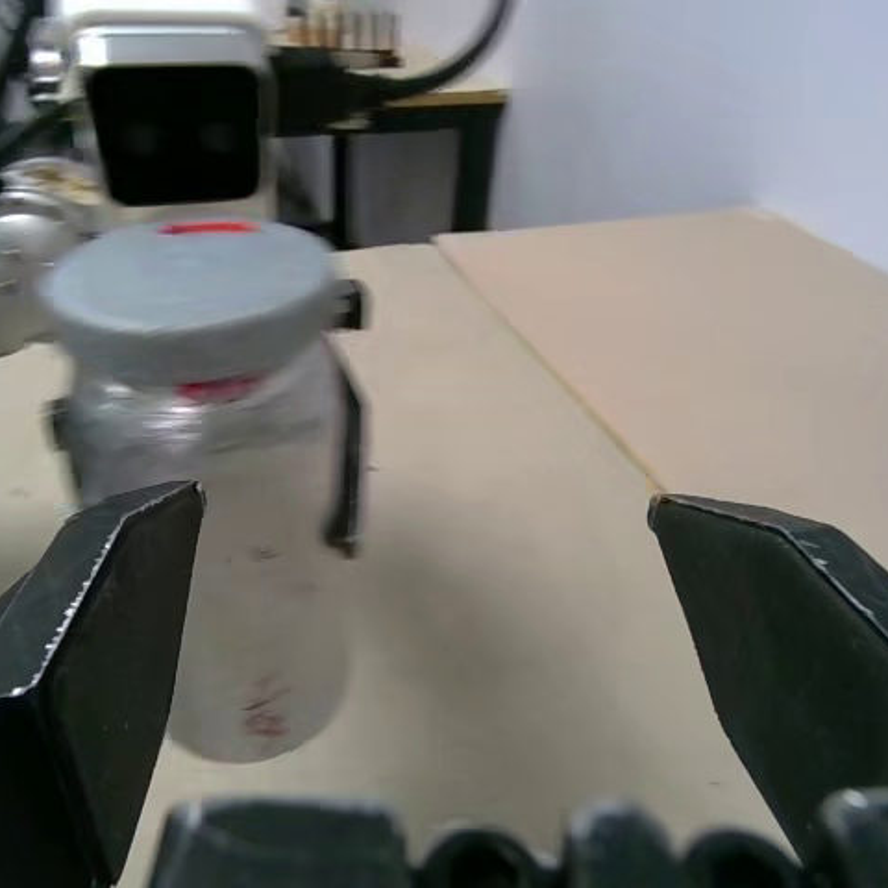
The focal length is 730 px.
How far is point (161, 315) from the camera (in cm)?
11.7
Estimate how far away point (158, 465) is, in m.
0.13
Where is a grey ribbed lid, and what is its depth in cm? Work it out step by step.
Location: (191, 300)
Opposite edges: (50, 314), (334, 288)
Span in the image = √((334 - 50)² + (314 - 288)²) = 285 px
True span ≈ 5.0 cm
Depth = focal length × true span / span in the image = 730 × 5.0 / 285 = 12.8 cm
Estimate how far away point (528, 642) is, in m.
0.32
